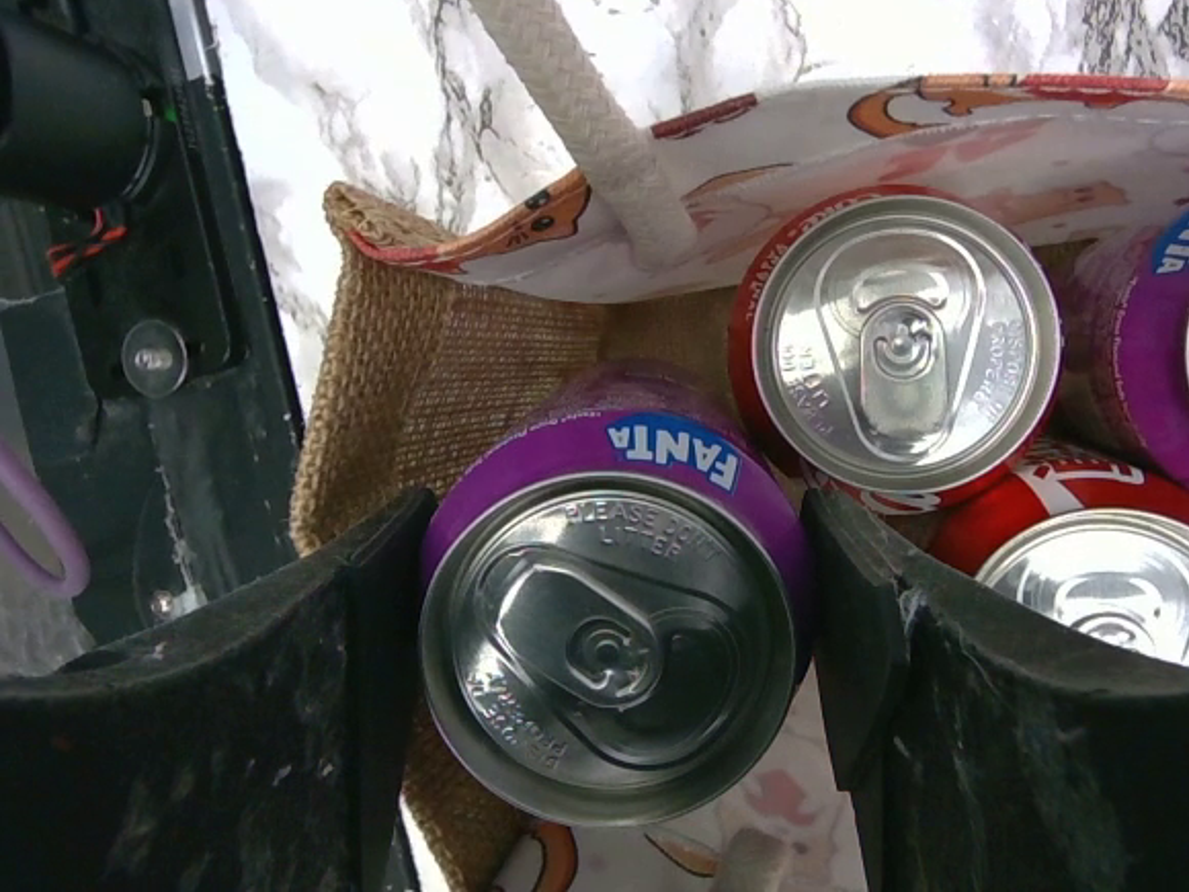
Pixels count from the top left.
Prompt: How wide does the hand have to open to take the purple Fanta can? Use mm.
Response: Approximately 62 millimeters

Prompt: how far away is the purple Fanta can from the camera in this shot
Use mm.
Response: Approximately 115 millimeters

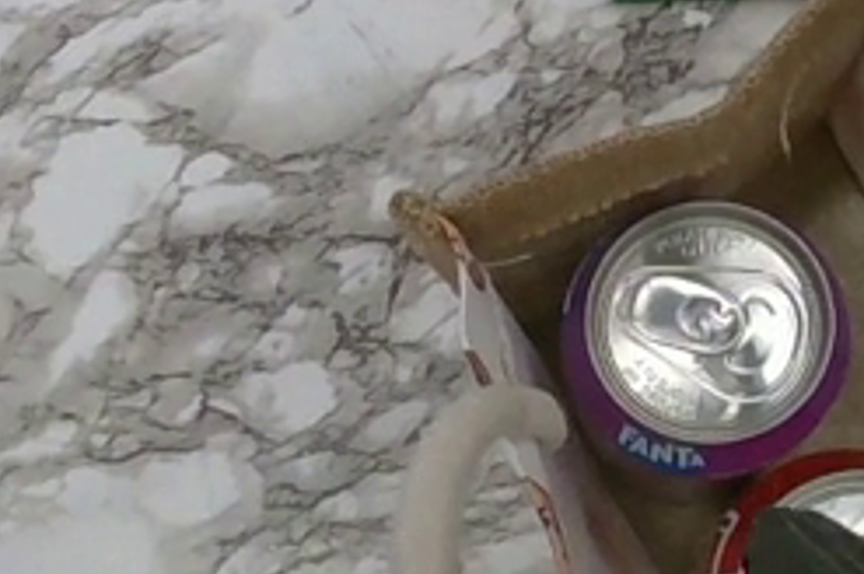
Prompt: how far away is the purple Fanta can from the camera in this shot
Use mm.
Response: Approximately 301 millimeters

